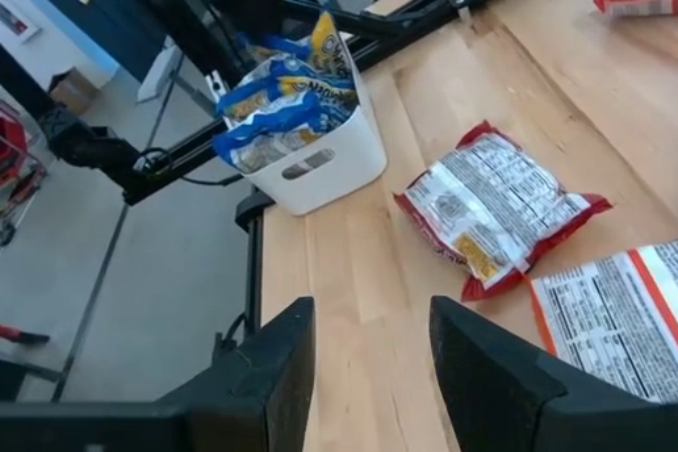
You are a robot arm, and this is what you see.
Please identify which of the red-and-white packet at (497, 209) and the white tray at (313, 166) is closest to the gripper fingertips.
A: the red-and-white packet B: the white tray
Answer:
A
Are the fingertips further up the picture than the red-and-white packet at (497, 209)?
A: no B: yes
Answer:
A
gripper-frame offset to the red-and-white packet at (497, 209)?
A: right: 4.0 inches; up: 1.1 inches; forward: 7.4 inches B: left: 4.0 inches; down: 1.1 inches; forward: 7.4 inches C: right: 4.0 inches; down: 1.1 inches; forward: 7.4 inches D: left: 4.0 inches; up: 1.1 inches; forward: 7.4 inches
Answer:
C
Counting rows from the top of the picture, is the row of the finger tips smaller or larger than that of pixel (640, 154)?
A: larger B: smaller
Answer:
A
